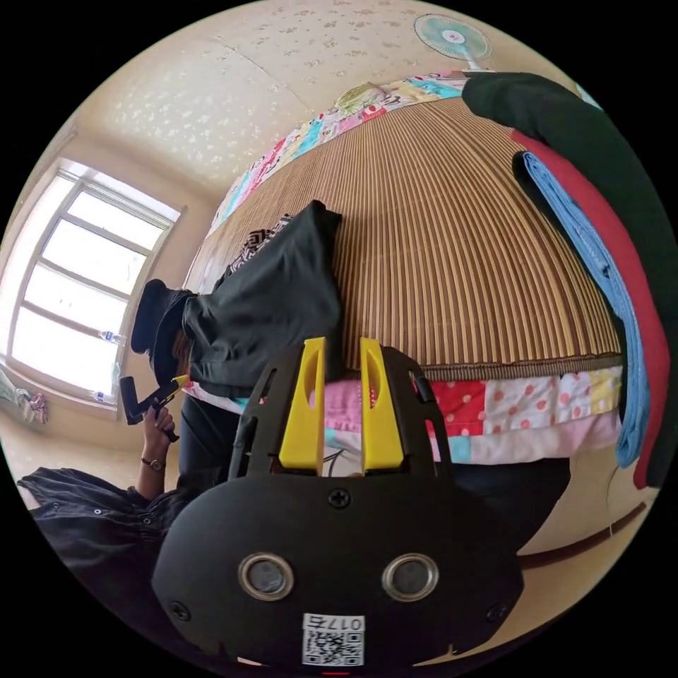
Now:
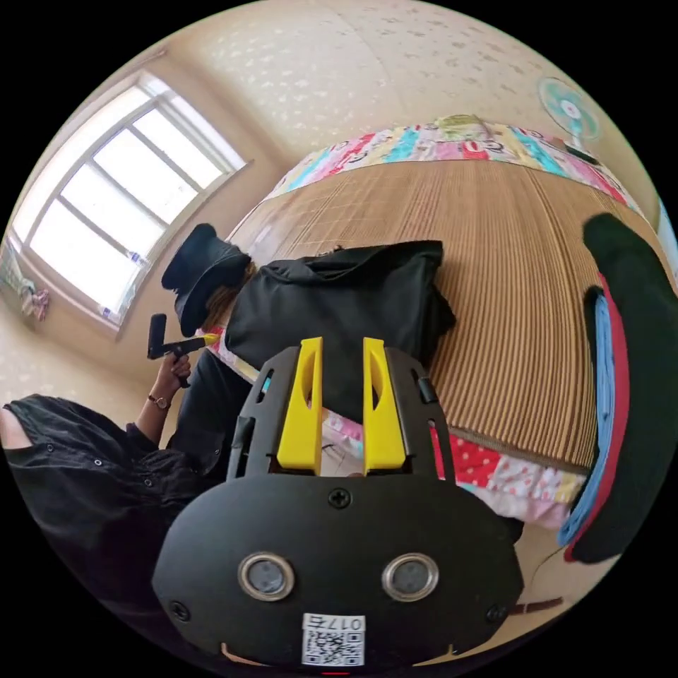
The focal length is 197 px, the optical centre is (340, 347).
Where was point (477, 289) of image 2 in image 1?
[390, 220]
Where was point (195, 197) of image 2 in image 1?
[145, 261]
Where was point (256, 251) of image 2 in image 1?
[205, 285]
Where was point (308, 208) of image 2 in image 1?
[237, 229]
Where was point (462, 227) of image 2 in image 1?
[364, 177]
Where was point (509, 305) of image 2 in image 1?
[428, 218]
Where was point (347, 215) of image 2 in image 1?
[266, 219]
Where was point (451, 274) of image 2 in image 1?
[359, 222]
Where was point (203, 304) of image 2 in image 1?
[170, 353]
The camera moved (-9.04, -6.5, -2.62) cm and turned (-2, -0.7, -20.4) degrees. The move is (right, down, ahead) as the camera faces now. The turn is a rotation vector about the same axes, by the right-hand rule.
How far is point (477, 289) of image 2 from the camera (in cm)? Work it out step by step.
Same point in image 1: (390, 220)
Lens distortion: too large to triangulate
Estimated depth ≈ 28.2 cm
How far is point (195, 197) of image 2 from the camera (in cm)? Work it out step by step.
Same point in image 1: (145, 261)
Lens distortion: too large to triangulate
Estimated depth ≈ 122.1 cm
